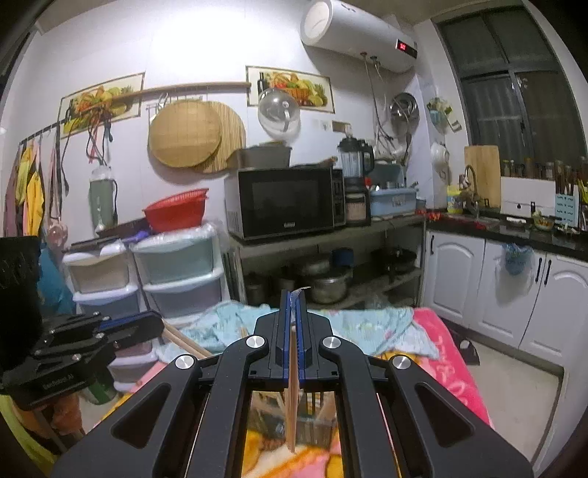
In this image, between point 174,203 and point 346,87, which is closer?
point 174,203

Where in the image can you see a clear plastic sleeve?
(292, 386)

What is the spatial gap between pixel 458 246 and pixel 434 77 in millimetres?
1518

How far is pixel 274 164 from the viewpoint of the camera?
84.8 centimetres

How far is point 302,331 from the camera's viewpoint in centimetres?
8.7

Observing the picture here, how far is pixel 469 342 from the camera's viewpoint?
99.0cm

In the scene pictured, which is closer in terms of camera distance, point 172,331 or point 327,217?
point 172,331

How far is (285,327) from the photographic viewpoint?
0.088 meters

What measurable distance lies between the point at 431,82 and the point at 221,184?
6.278 feet

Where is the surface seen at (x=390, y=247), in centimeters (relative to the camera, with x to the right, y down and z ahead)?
(70.6, 4.2, 151.3)

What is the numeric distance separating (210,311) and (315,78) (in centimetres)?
147.4

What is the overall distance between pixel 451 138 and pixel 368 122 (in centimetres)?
76.1

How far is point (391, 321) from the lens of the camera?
23.82 inches

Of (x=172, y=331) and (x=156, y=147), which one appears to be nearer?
(x=172, y=331)

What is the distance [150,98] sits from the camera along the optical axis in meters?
0.833

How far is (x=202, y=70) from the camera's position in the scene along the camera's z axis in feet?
3.005

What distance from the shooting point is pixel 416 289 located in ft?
4.582

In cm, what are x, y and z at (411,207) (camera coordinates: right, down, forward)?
(75.1, -21.2, 127.0)
